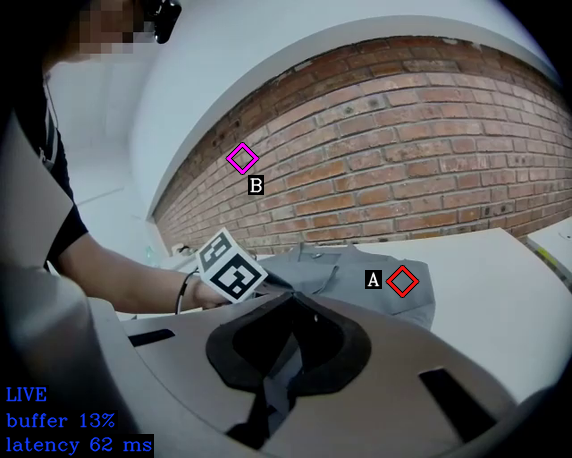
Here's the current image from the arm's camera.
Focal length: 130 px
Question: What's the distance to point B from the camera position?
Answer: 565 millimeters.

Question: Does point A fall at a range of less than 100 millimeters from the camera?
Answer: No.

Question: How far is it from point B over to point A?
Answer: 713 millimeters.

